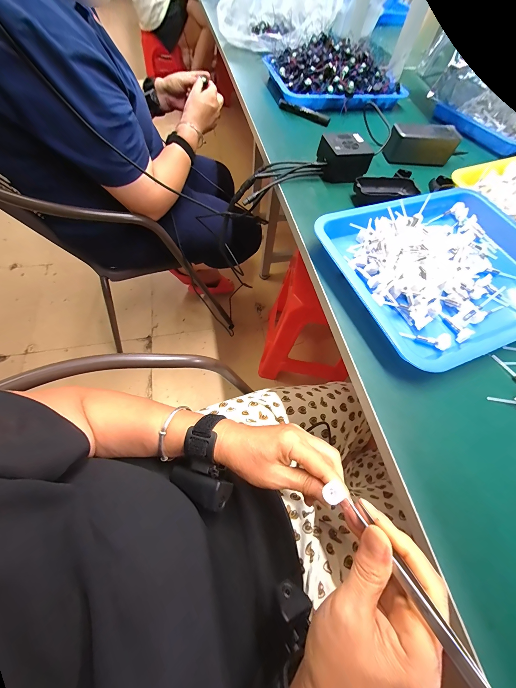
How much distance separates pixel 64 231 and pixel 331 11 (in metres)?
1.01

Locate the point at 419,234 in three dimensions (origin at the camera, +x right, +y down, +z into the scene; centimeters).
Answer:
(22.7, -15.4, 34.4)

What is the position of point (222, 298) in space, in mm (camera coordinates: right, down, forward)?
(-167, -216, 1154)

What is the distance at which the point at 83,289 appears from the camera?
1.25 m

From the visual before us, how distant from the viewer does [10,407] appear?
22.0 cm

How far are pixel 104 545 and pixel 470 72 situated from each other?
116.5cm

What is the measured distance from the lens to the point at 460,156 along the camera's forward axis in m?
0.53

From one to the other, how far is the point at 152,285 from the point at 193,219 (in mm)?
678

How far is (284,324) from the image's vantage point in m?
0.73

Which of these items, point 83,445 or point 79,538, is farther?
point 83,445

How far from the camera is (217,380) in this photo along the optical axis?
1.04 m

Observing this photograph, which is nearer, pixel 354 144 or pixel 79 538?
pixel 79 538

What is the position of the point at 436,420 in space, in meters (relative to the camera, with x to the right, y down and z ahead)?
(0.196, 0.084, 0.268)

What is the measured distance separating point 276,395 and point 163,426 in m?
0.26

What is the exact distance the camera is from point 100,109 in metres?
0.42

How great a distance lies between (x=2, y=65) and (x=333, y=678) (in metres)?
0.79

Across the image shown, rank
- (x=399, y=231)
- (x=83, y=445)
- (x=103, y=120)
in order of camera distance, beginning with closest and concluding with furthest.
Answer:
(x=83, y=445)
(x=399, y=231)
(x=103, y=120)

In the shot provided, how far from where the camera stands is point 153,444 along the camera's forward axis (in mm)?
288

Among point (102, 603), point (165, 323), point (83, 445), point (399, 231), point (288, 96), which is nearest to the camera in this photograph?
point (102, 603)

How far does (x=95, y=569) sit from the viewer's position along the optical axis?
0.558ft

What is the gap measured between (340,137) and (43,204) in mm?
596

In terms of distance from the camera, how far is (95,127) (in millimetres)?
425

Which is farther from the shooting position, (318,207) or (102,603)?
(318,207)
